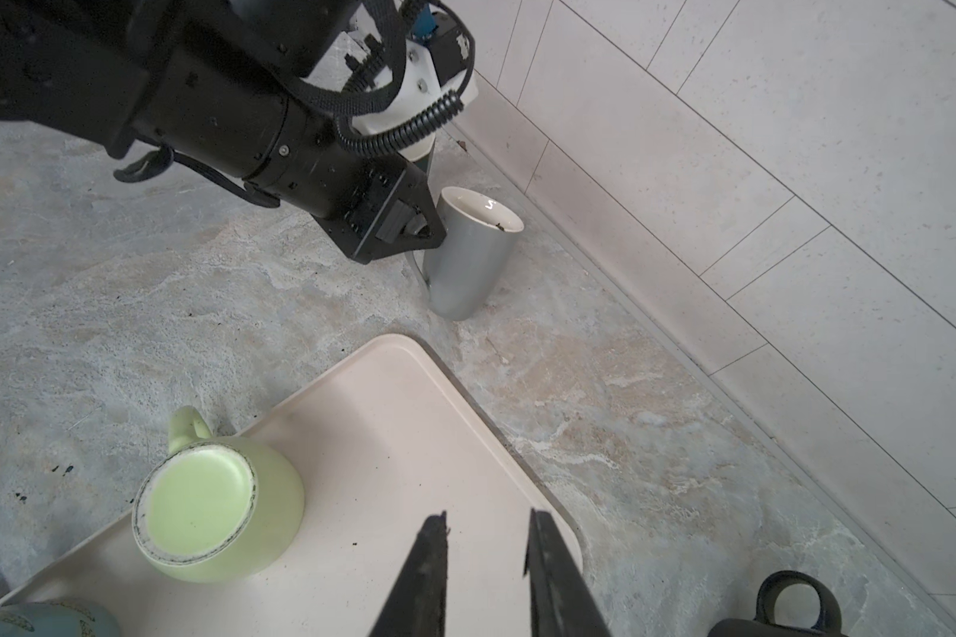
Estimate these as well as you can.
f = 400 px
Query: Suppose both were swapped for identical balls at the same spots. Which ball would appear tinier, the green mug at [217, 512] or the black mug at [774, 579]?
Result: The black mug.
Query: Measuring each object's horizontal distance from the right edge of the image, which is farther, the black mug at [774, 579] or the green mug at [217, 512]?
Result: The green mug.
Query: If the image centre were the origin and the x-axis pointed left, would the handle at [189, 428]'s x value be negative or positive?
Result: Positive.
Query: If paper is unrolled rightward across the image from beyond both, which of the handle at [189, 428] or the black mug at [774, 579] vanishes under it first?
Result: The handle.
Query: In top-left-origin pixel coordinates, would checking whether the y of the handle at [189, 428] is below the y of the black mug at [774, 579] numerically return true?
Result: Yes.
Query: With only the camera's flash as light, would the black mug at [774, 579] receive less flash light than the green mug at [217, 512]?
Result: Yes.
